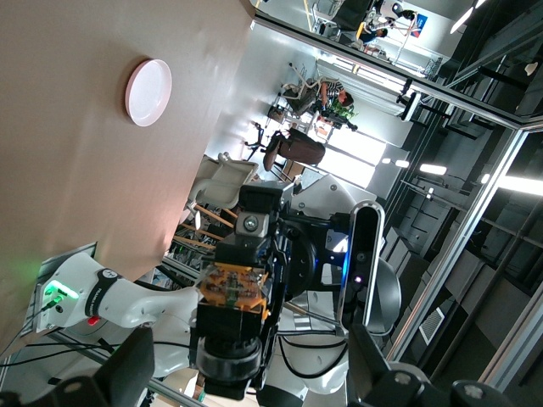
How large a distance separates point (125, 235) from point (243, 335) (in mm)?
1048

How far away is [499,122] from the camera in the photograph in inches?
48.73

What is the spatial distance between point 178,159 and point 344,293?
1.08 metres

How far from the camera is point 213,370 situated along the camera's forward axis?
17.8cm

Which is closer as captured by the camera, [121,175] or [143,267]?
[121,175]

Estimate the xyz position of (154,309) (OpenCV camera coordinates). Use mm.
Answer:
(-305, 261, 837)

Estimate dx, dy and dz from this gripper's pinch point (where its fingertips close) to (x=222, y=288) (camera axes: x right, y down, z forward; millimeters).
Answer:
(-18, -18, 16)

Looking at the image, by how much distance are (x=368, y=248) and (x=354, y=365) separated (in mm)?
140

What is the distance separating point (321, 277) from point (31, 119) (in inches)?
24.04

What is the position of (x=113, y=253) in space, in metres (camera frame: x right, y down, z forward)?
(-0.531, 0.154, 1.079)

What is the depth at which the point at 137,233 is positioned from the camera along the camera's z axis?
1.18 m

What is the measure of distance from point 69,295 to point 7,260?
18.3cm

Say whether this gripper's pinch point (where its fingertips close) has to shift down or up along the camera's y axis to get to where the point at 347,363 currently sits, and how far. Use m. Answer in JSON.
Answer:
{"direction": "down", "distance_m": 0.118}

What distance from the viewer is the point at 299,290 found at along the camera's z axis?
0.948 feet

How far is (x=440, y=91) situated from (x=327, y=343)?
3.834 feet

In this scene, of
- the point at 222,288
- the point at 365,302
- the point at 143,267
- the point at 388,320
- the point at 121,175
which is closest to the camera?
the point at 222,288

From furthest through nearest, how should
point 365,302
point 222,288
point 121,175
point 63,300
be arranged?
1. point 121,175
2. point 63,300
3. point 365,302
4. point 222,288

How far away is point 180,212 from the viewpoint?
149.2 cm

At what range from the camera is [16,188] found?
0.63 metres

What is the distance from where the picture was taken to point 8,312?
74.9cm

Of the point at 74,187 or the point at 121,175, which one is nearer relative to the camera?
the point at 74,187

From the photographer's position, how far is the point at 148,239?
1288 mm

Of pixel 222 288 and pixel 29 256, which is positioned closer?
pixel 222 288

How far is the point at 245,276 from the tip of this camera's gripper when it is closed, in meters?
0.03

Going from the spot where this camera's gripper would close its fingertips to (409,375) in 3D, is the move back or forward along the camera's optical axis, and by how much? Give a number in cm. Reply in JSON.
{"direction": "back", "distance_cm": 6.0}

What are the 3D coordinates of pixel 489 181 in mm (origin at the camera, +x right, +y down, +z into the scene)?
(856, -101, 1299)

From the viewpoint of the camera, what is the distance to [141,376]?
5.28 inches
